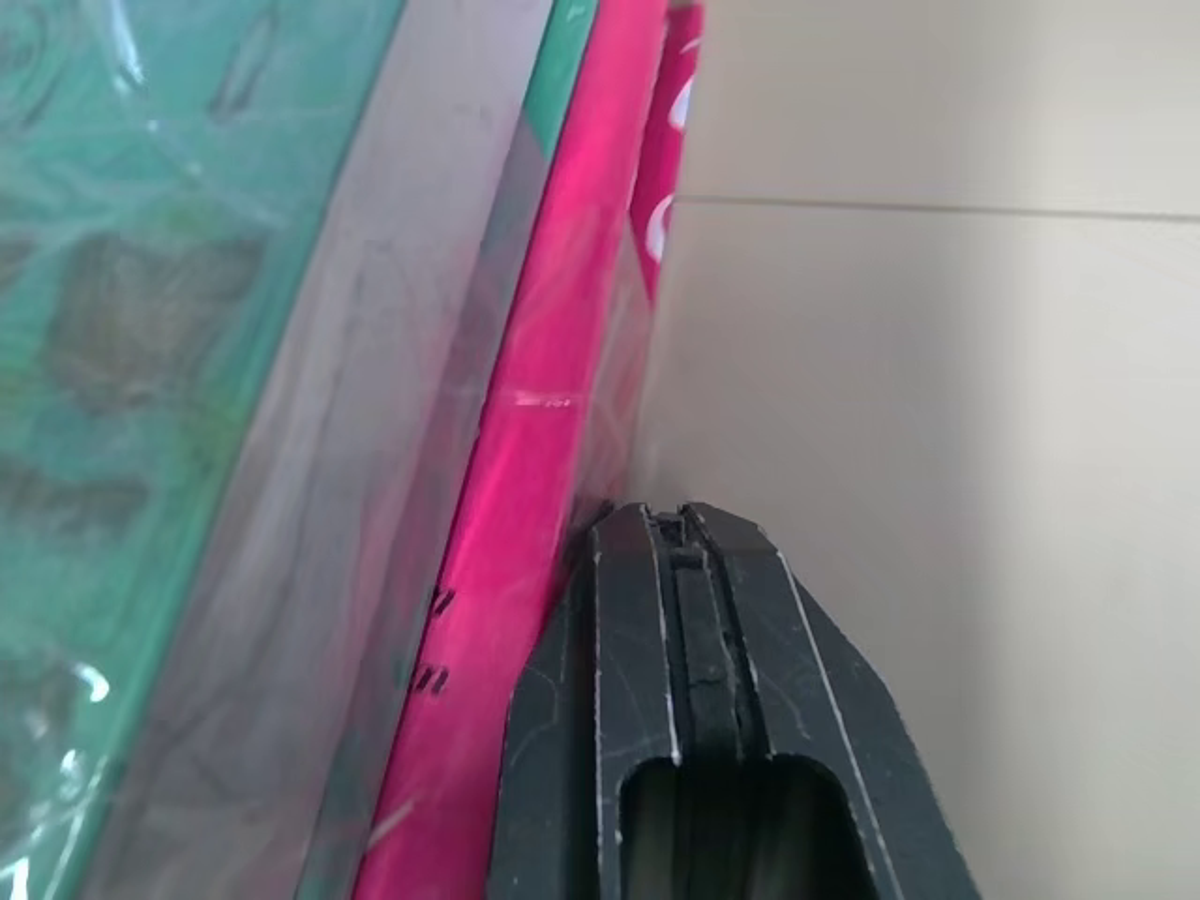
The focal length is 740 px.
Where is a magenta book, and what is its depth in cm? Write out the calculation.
Location: (544, 469)
Endpoints: (477, 442), (578, 465)
Apparent size = √((578 - 477)² + (465 - 442)²) = 104 px
True size ≈ 1.2 cm
Depth = focal length × true size / apparent size = 740 × 1.2 / 104 = 8.5 cm
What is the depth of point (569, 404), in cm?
8.5
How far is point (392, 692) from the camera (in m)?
0.07
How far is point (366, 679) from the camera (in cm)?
7.2
